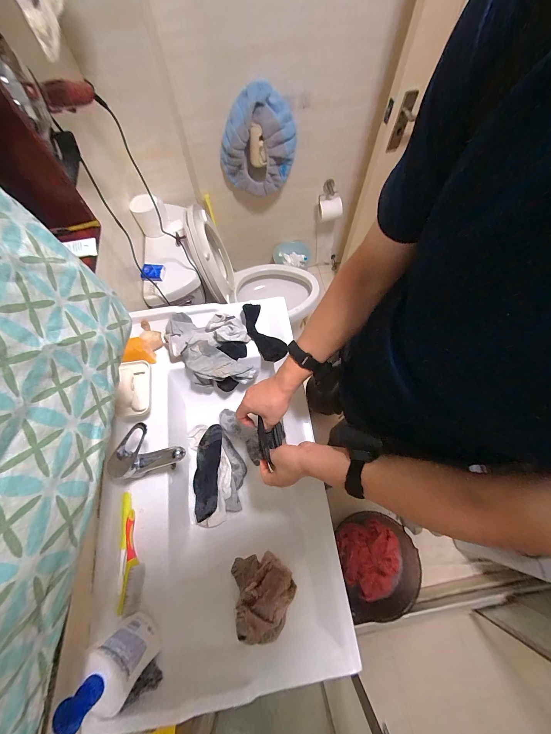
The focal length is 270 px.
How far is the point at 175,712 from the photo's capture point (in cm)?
44.1

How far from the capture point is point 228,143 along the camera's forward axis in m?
1.138

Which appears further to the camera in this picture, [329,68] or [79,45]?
[329,68]

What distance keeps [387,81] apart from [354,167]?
0.312 meters

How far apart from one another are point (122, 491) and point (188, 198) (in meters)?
1.252

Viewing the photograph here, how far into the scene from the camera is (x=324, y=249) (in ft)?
5.939

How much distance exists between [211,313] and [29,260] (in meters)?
0.539

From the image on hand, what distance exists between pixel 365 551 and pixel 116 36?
79.40 inches

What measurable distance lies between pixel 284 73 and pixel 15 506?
1.478 meters

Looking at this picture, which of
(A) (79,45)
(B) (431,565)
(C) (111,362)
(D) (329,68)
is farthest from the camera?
(B) (431,565)

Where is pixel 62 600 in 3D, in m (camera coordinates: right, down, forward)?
(-0.174, 0.191, 0.217)

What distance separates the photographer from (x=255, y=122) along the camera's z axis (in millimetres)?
1038

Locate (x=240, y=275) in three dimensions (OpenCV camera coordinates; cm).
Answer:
(-19.1, -49.8, 144.0)

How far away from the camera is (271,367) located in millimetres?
778

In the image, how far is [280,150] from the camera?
45.16 inches

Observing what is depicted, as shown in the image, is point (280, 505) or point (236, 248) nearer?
point (280, 505)

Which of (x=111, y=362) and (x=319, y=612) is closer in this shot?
(x=111, y=362)

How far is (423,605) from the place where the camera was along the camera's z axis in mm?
1135

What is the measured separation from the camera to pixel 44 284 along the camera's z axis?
0.235 m

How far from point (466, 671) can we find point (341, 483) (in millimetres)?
1861

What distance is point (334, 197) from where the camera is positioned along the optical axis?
1431 millimetres

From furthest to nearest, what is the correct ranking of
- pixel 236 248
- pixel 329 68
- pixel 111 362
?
pixel 236 248 → pixel 329 68 → pixel 111 362

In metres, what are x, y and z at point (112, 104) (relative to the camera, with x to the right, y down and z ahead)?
(-0.551, -0.890, 0.900)
